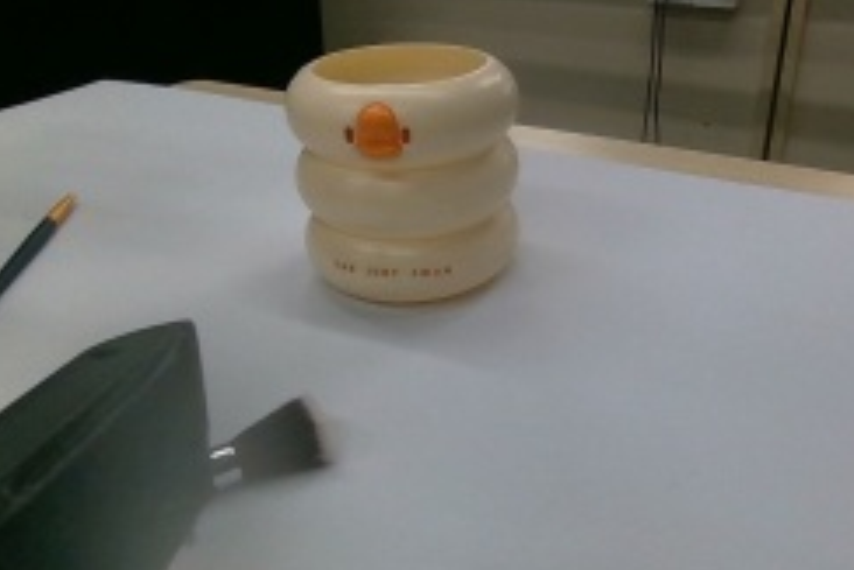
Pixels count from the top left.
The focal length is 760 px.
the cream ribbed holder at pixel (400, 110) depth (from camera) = 30.0 cm
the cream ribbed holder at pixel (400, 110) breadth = 9.6 cm
